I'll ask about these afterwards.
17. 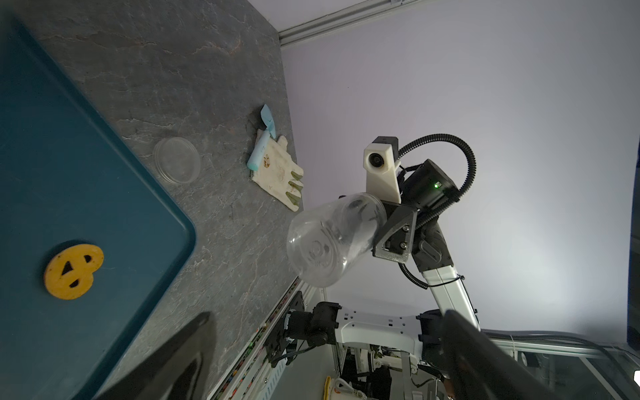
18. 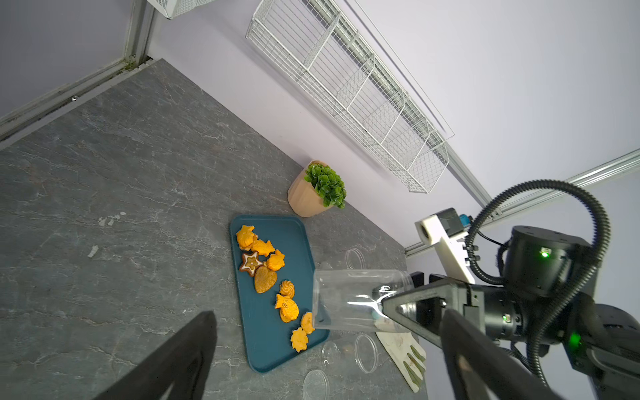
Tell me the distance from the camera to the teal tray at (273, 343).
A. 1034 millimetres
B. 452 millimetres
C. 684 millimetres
B
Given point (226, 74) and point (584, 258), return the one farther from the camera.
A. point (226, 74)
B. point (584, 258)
A
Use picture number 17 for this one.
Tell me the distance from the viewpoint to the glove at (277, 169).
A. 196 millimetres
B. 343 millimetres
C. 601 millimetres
C
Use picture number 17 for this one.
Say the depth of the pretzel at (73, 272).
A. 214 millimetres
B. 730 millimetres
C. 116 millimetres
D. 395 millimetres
A
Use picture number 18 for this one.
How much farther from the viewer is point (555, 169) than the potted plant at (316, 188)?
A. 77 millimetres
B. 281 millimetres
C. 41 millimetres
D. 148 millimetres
D
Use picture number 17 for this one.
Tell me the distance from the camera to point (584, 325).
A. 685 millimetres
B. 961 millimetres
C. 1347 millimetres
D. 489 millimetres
A
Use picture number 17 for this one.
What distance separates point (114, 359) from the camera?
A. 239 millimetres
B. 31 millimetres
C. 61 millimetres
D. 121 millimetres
A
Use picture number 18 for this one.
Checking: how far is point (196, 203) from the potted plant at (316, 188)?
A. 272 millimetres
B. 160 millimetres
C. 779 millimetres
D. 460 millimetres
A
